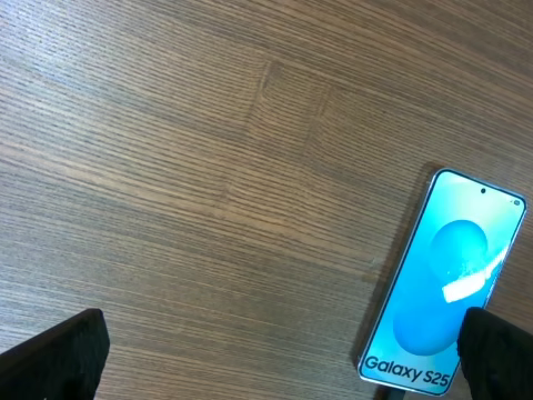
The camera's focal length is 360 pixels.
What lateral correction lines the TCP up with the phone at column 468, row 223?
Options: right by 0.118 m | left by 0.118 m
right by 0.118 m
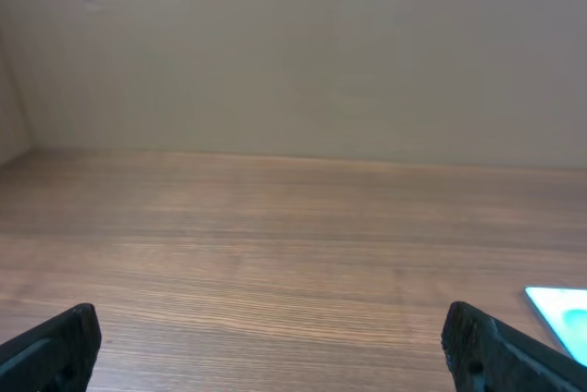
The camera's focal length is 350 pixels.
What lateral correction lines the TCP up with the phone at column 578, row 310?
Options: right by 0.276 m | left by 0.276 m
right by 0.276 m
